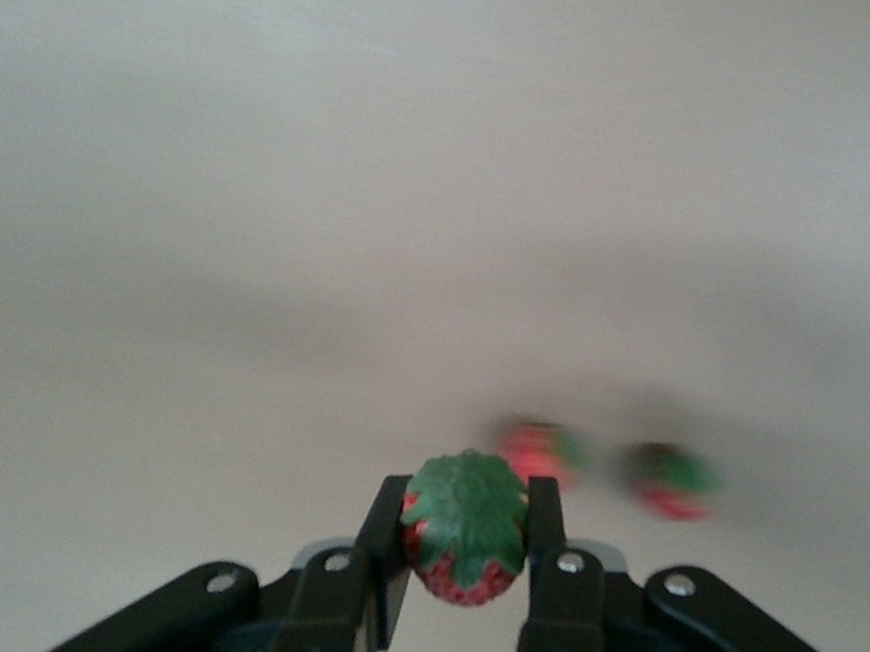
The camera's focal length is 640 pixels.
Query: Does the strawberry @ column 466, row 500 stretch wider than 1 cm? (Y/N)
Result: Y.
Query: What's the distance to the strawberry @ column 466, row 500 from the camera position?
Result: About 13.4 cm.
